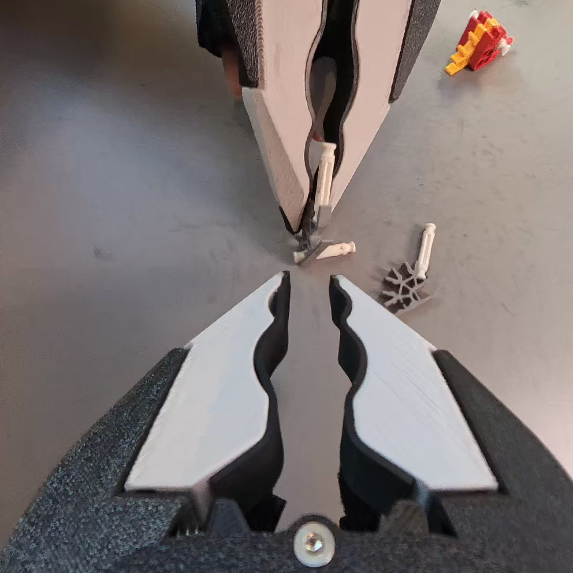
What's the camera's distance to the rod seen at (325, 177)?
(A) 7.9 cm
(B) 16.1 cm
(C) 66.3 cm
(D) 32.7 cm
B
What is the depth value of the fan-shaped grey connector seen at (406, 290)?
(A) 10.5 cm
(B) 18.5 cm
B
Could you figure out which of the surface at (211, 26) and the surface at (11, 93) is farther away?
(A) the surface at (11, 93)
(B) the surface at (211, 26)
A
